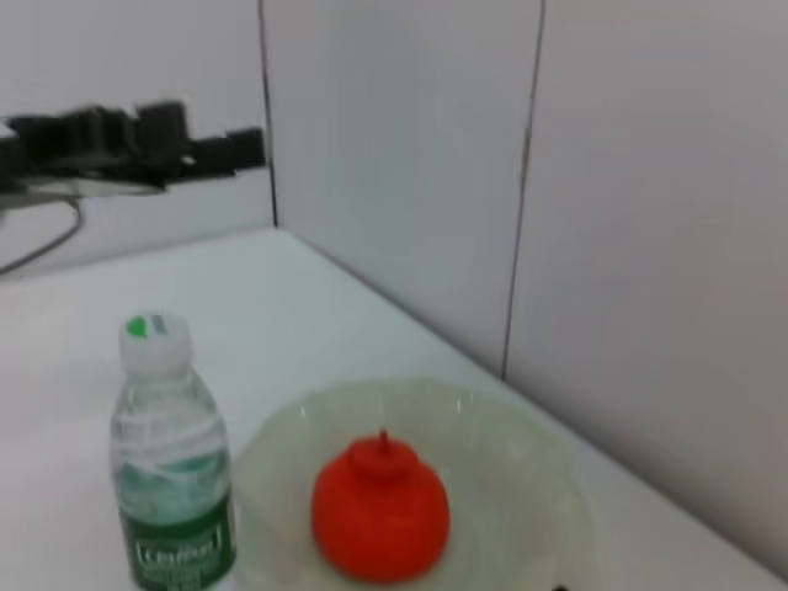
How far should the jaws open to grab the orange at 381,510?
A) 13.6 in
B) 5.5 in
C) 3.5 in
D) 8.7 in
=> C
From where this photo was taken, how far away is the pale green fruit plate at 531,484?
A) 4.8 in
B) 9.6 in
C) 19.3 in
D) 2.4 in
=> C
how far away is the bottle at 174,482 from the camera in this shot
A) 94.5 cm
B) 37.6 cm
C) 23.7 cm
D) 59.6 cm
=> B
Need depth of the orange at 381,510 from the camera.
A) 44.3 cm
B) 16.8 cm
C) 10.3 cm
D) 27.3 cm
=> A
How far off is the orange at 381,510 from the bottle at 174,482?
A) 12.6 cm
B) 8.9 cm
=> A
